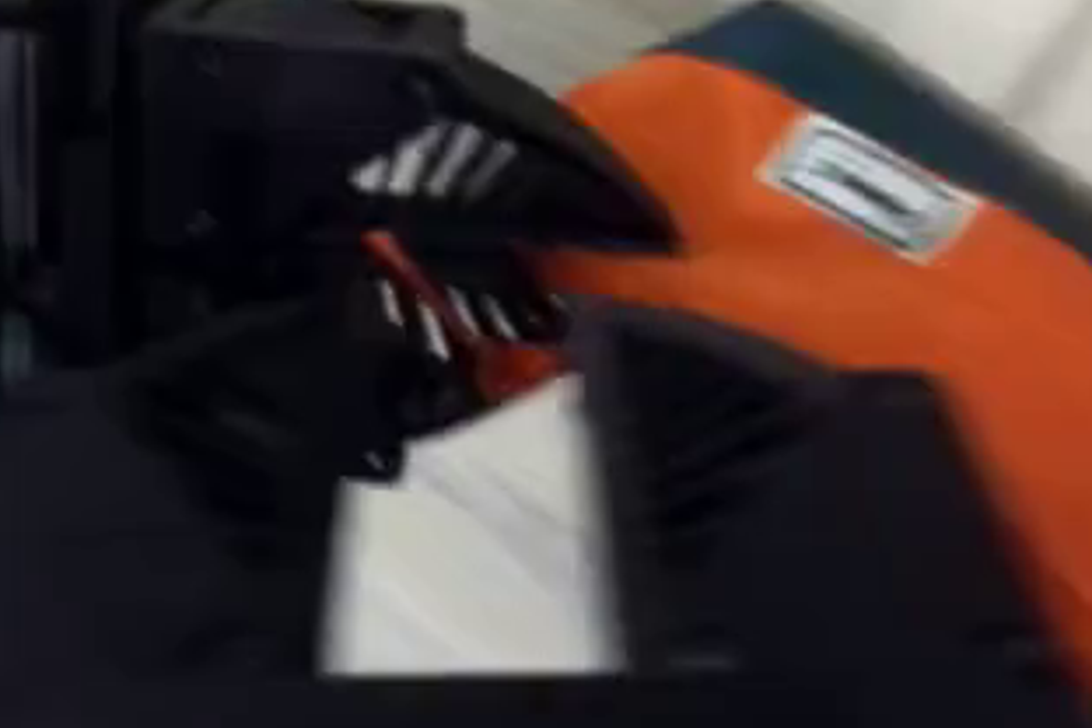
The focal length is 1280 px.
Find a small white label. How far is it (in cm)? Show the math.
Pixel: (838, 169)
Edges: (780, 140), (953, 232)
Size in the image = sqrt((953 - 780)**2 + (232 - 140)**2) = 196 px
Real size ~ 3.8 cm
Distance = focal length * real size / size in the image = 1280 * 3.8 / 196 = 24.8 cm
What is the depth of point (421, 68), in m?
0.213
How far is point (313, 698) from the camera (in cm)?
10.2
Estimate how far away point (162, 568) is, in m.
0.125
